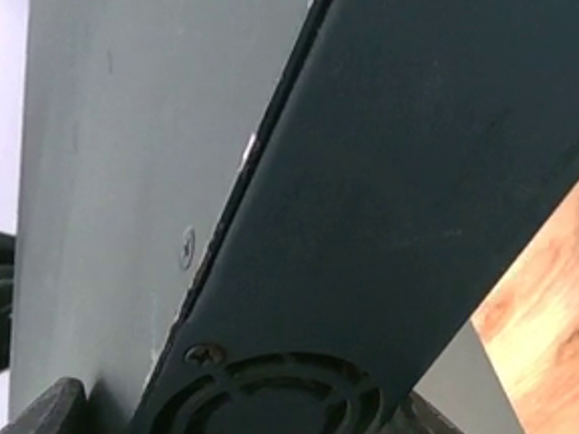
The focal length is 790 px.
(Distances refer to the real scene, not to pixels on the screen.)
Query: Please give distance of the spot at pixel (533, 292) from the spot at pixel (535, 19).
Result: 406 mm
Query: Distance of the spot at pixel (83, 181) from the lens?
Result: 194 mm
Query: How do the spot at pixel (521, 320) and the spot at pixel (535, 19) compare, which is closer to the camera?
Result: The spot at pixel (535, 19)
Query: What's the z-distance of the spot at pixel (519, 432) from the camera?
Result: 463 mm
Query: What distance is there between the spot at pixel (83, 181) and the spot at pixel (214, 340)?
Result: 99 mm
